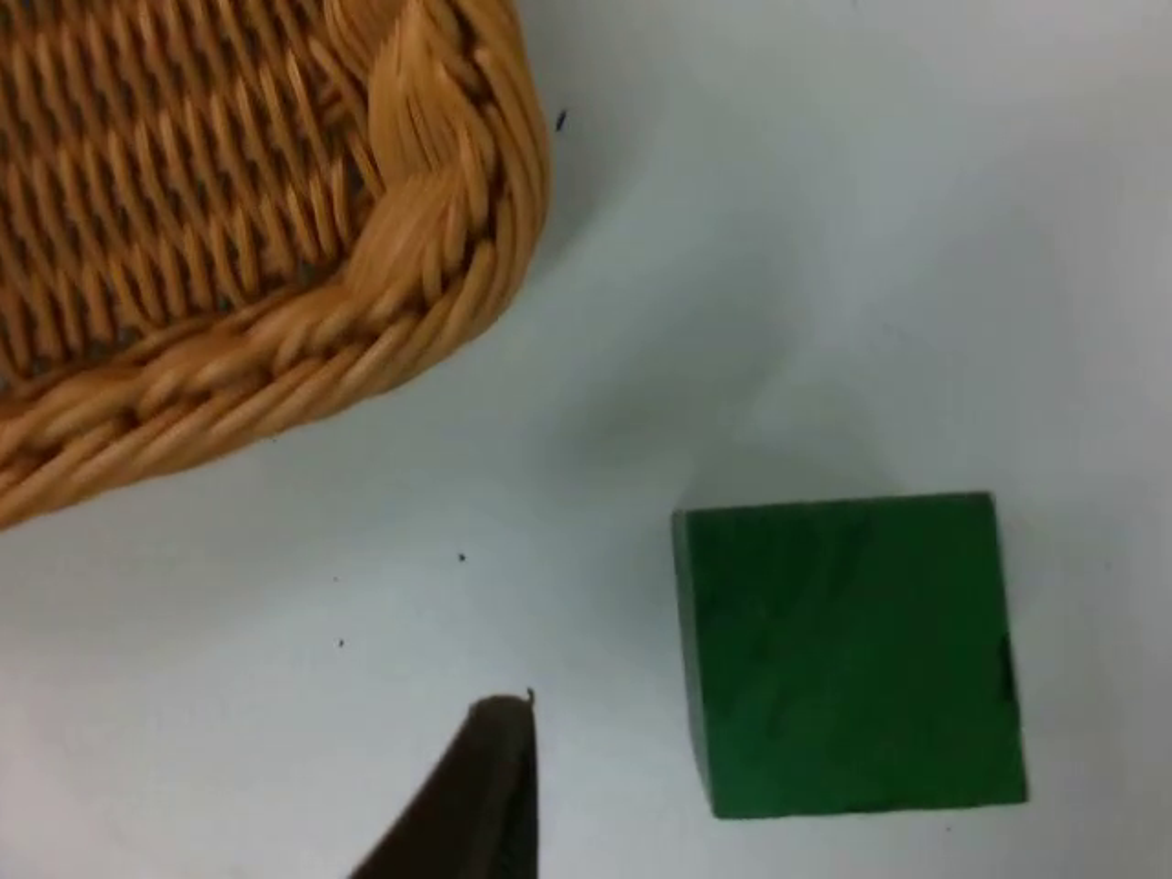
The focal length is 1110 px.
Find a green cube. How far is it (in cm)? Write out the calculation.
Location: (846, 649)
Edges: (837, 500), (861, 812)
Span in the image = √((861 − 837)² + (812 − 500)²) = 313 px
Real span ≈ 4.8 cm
Distance = focal length × real span / span in the image = 1110 × 4.8 / 313 = 17.0 cm
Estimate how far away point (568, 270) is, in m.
0.23
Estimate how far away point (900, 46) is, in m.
0.23
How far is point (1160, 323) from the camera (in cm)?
22.8
